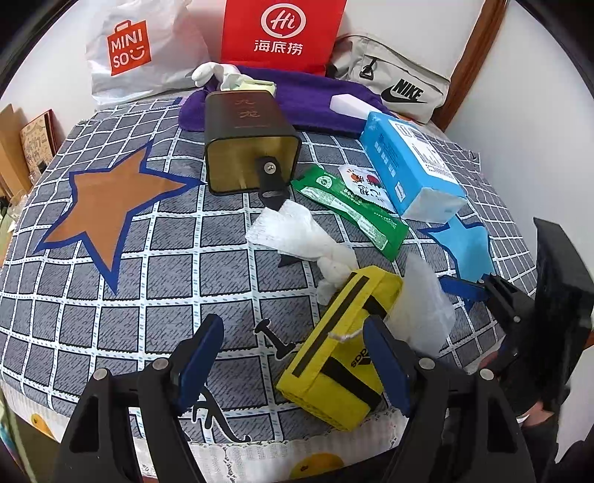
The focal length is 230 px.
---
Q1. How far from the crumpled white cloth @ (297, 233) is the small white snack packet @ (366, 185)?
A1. 11.4 centimeters

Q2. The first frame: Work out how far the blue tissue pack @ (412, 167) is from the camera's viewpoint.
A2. 20.3 centimeters

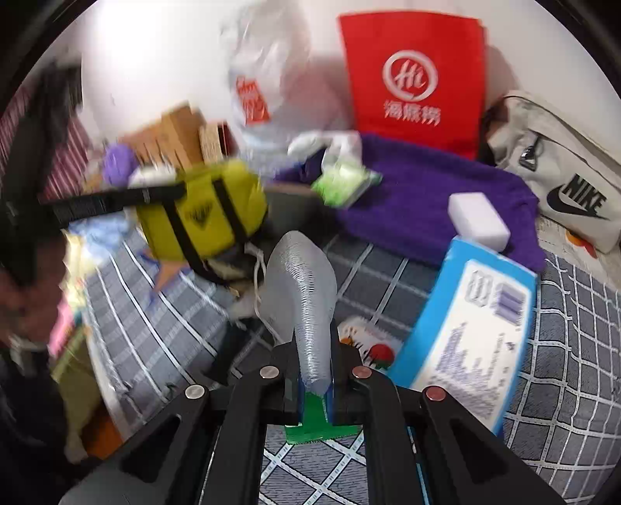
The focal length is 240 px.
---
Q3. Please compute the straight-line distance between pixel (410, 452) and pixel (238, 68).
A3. 50.2 centimeters

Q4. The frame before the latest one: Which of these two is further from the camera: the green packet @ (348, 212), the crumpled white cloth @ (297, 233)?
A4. the green packet

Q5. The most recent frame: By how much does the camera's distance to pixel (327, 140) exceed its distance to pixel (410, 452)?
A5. 29.5 centimeters

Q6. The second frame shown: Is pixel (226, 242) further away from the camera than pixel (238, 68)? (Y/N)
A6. N

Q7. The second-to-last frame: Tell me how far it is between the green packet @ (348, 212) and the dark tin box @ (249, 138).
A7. 11.4 centimeters

